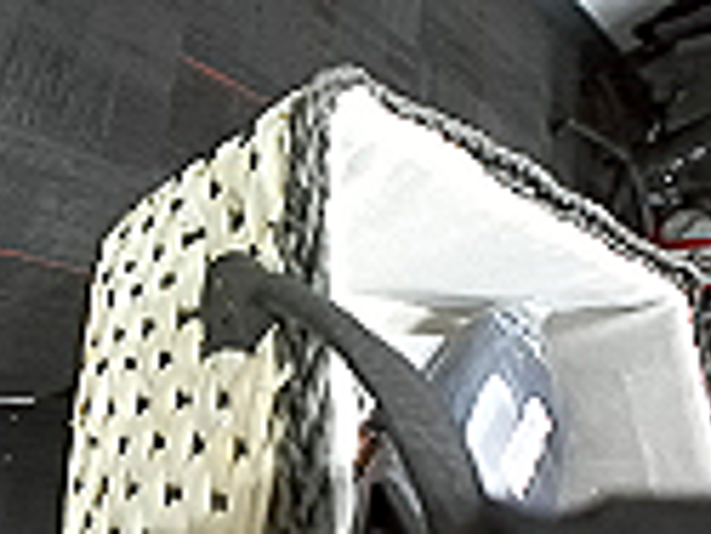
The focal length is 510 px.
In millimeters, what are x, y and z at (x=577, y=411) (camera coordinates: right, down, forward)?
(179, 118, 426)

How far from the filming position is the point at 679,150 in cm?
150.7

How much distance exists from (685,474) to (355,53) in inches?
44.49

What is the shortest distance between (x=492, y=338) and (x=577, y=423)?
112mm

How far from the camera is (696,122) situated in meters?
1.49

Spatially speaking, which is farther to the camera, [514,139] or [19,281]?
[514,139]

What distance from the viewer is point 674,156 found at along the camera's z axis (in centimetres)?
152.6

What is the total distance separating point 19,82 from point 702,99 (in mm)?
1714

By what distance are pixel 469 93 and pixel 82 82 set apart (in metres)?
1.12

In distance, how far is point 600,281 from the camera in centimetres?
39.5

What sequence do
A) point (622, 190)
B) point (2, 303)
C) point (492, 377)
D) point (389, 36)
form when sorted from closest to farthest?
point (492, 377) → point (2, 303) → point (389, 36) → point (622, 190)

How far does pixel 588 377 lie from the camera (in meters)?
0.43

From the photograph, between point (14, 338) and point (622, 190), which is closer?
point (14, 338)

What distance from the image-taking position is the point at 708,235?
224.2 cm

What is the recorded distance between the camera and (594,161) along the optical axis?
2121 millimetres

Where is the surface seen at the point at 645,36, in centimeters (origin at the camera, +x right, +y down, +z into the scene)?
(101.4, -80.9, 190.0)

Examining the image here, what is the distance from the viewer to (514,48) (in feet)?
5.93

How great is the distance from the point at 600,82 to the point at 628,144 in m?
0.31

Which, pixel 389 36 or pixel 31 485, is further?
pixel 389 36

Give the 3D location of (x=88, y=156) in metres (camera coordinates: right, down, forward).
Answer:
(-0.429, -0.178, 0.787)

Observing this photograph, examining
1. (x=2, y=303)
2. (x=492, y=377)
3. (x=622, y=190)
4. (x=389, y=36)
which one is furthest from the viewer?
(x=622, y=190)

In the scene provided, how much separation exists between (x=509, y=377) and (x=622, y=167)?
1878 millimetres

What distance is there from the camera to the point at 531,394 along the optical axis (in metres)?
0.40
